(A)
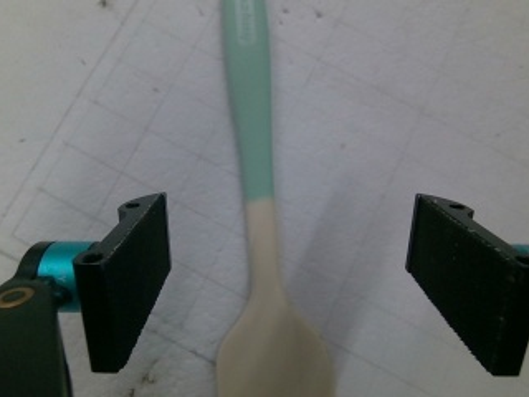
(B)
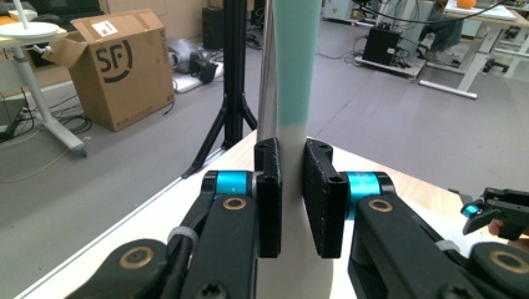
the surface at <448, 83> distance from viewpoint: 2.855 meters
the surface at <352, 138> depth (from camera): 1.848 meters
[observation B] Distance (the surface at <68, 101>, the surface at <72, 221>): 1.185 meters
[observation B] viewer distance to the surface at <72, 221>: 1.126 meters
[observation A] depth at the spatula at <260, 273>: 0.134 meters
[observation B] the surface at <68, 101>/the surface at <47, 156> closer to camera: The surface at <47, 156>
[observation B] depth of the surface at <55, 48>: 1.379 meters
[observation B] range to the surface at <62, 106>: 1.849 meters
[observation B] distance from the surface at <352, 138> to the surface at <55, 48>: 1.793 meters
